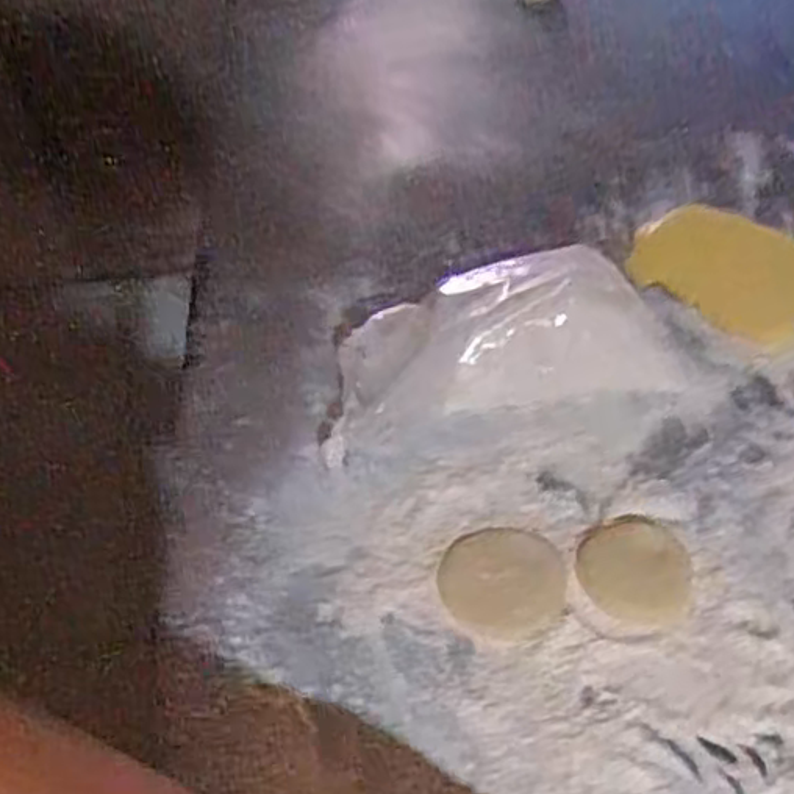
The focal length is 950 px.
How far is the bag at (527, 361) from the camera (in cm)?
59.8
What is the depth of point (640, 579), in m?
0.519
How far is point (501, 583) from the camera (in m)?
0.530
